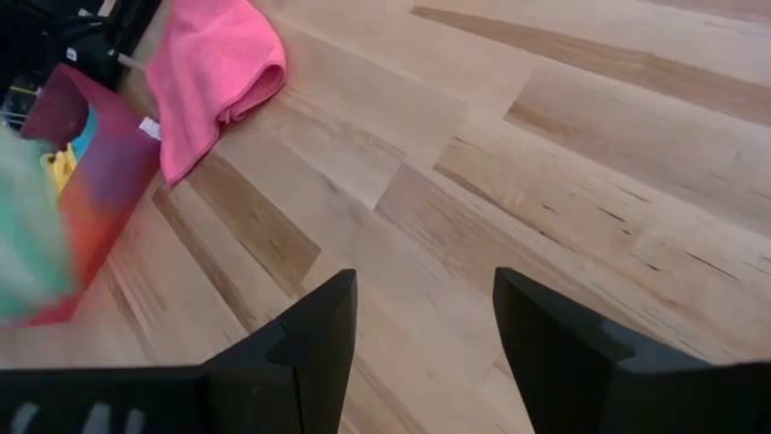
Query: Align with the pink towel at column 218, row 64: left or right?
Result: Left.
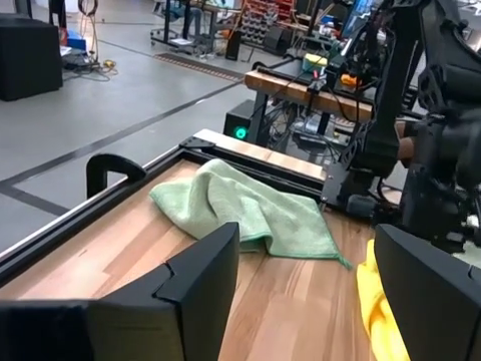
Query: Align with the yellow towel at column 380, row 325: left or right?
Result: Right.
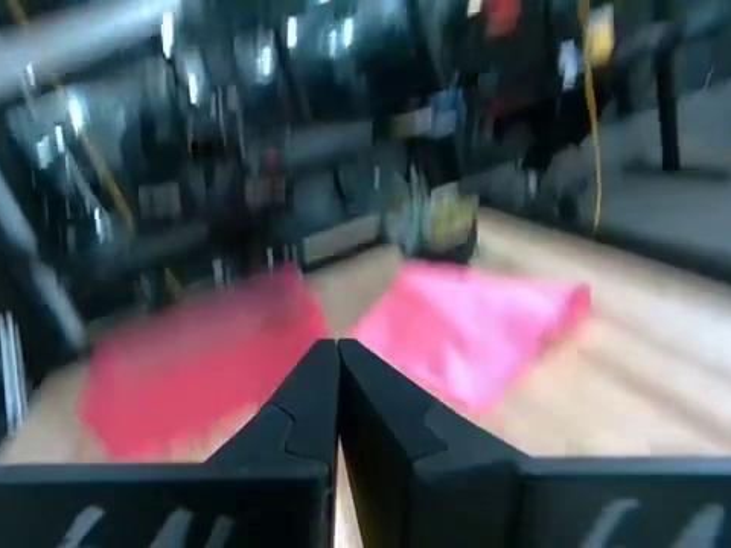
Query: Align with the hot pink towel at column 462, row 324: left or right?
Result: Right.
